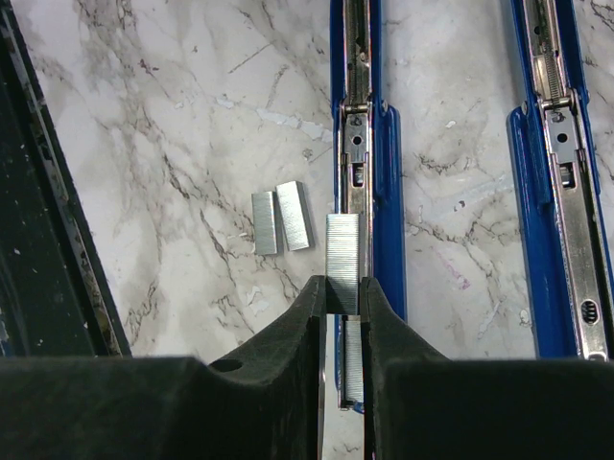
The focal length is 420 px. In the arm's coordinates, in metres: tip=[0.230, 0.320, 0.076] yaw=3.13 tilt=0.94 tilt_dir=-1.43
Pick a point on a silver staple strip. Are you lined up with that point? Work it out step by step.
Silver staple strip: at (342, 222)
Where the gripper would land, going straight down: (379, 276)
Error right in the picture ≈ -0.002 m
Error up in the picture ≈ 0.023 m
Picture right, in the arm's axes = (cos(yaw), sin(yaw)) = (cos(3.13), sin(3.13)) = (-1.000, 0.012)
Picture up, in the arm's axes = (-sin(yaw), cos(yaw)) = (-0.012, -1.000)
Move = error right × picture right + error up × picture up = -0.002 × (-1.000, 0.012) + 0.023 × (-0.012, -1.000) = (0.002, -0.023) m
Goal = tip + move = (0.230, 0.320) + (0.002, -0.023) = (0.232, 0.297) m
Distance to move = √(0.002² + (-0.023)²) = 0.023 m
Lined up (within 0.02 m)? 0.023 ≥ 0.02, so no
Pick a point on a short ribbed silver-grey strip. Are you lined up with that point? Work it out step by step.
Short ribbed silver-grey strip: at (266, 216)
Where the gripper would land, going straight down: (379, 276)
Error right in the picture ≈ -0.059 m
Error up in the picture ≈ 0.031 m
Picture right, in the arm's axes = (cos(yaw), sin(yaw)) = (cos(3.13), sin(3.13)) = (-1.000, 0.012)
Picture up, in the arm's axes = (-sin(yaw), cos(yaw)) = (-0.012, -1.000)
Move = error right × picture right + error up × picture up = -0.059 × (-1.000, 0.012) + 0.031 × (-0.012, -1.000) = (0.059, -0.032) m
Goal = tip + move = (0.230, 0.320) + (0.059, -0.032) = (0.289, 0.288) m
Distance to move = √(0.059² + (-0.032)²) = 0.067 m
Lined up (within 0.02 m)? 0.067 ≥ 0.02, so no
